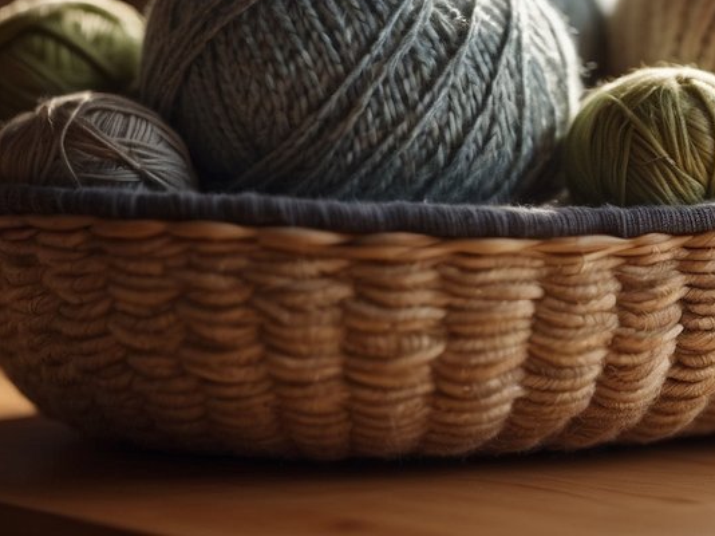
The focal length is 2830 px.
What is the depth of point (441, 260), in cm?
91.2
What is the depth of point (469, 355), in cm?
91.7
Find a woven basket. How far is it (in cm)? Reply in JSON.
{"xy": [473, 312], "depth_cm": 91.6}
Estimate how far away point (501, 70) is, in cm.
94.9
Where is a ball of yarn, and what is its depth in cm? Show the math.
Location: (358, 60)
Endpoints: (146, 24), (576, 95)
Apparent size = √((576 − 146)² + (95 − 24)²) = 436 px
True size ≈ 14.5 cm
Depth = focal length × true size ÷ apparent size = 2830 × 14.5 ÷ 436 = 94.1 cm
